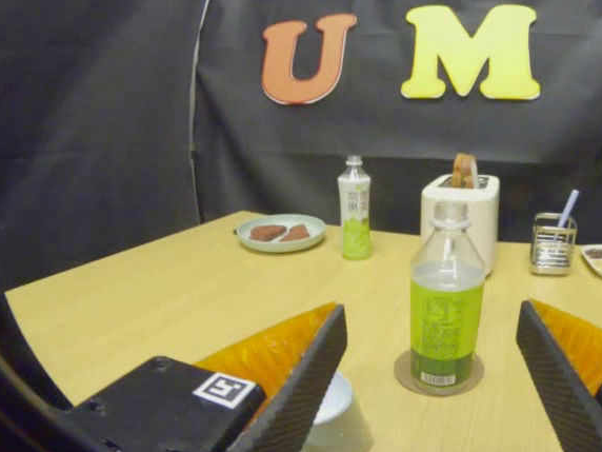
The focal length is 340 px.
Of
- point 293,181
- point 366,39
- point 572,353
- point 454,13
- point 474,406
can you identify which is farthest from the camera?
point 293,181

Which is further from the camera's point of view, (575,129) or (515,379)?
(575,129)

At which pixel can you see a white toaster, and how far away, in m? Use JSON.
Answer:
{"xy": [479, 202], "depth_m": 0.442}

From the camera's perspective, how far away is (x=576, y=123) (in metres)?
0.525

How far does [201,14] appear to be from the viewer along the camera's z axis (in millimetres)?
1043

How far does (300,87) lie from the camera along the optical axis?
0.897 metres

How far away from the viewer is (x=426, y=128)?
2.398ft

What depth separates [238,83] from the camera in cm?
100.5

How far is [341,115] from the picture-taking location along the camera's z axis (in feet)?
2.768

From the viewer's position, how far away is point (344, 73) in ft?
2.674

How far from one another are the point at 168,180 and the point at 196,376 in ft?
3.758

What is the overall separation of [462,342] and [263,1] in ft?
4.026

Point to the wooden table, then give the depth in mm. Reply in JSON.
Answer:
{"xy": [176, 305], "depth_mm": 492}

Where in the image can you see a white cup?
(330, 398)

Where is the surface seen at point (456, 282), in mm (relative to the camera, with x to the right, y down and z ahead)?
(116, 54, 241)

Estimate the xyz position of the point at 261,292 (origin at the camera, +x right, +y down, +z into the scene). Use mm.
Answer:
(-70, 121, 538)

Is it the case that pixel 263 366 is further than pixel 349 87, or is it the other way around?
pixel 349 87

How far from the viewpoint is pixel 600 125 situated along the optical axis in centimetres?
49.2

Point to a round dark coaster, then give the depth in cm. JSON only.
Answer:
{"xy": [403, 375], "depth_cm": 31.5}

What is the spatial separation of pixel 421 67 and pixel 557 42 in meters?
0.354

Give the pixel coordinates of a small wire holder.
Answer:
(554,241)

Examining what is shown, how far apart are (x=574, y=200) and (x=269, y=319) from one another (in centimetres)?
57.6
